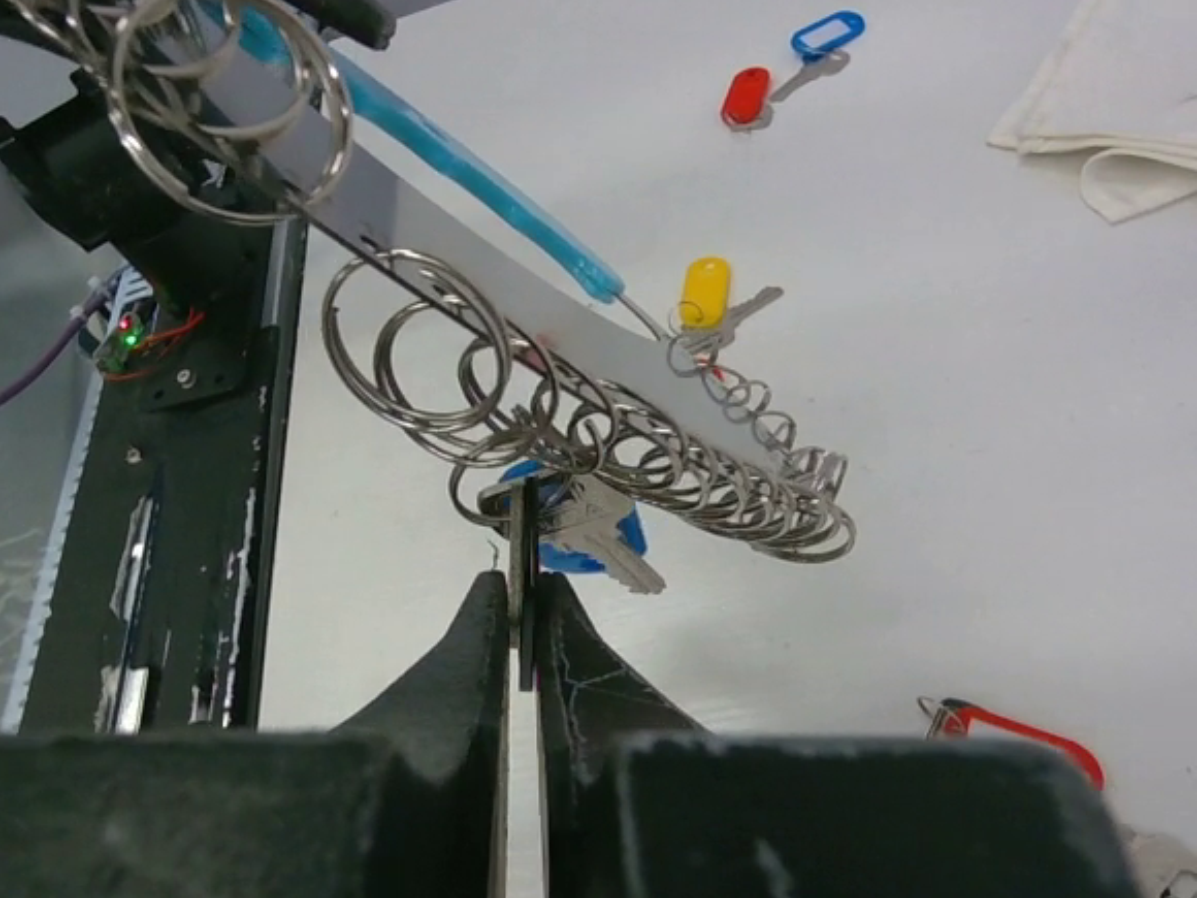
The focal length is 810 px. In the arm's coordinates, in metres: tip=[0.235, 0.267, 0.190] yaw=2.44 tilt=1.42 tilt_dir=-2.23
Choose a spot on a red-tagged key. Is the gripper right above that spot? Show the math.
Red-tagged key: pixel (750, 89)
Going straight down, the gripper lands at: (526, 586)
Offset right in the picture ≈ 0.090 m
Offset up in the picture ≈ 0.378 m
Picture right, in the arm's axes = (cos(yaw), sin(yaw)) = (cos(2.44), sin(2.44)) = (-0.764, 0.645)
Picture up, in the arm's axes = (-sin(yaw), cos(yaw)) = (-0.645, -0.764)
Move = offset right · picture right + offset up · picture up = 0.090 · (-0.764, 0.645) + 0.378 · (-0.645, -0.764) = (-0.313, -0.231) m
Goal = tip + move = (0.235, 0.267) + (-0.313, -0.231) = (-0.078, 0.036) m
Distance to move = √((-0.313)² + (-0.231)²) = 0.389 m
Lined up (within 0.02 m)? 0.389 ≥ 0.02, so no
